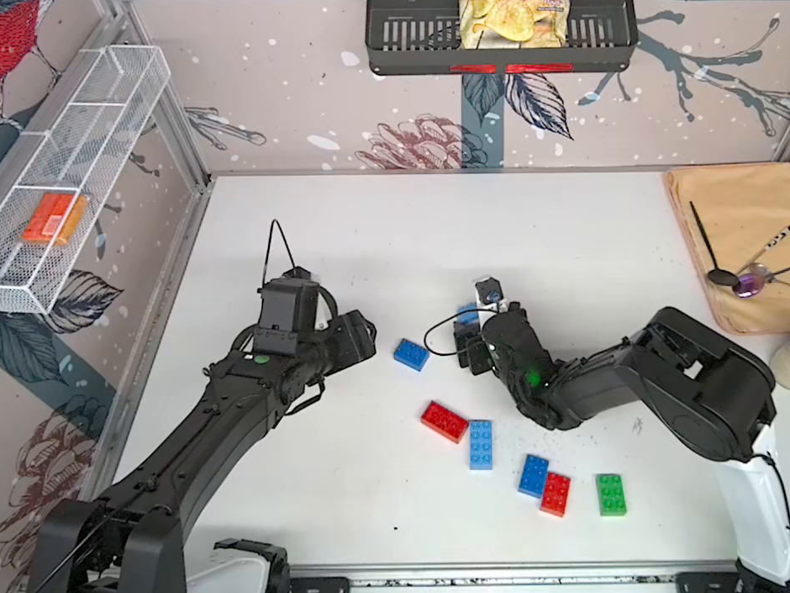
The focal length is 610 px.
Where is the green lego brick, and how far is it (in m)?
(612, 499), 0.817 m
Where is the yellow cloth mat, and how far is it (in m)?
(773, 255), 1.088 m
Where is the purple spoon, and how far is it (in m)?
(748, 286), 1.048 m
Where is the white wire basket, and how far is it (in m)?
(2, 264), 0.704 m
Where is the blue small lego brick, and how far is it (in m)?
(533, 478), 0.834 m
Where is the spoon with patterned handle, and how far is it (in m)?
(778, 239), 1.105 m
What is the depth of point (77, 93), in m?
0.841
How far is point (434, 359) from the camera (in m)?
0.970
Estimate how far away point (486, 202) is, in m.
1.193
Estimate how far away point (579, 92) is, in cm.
116.7
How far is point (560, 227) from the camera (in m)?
1.147
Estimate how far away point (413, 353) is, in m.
0.956
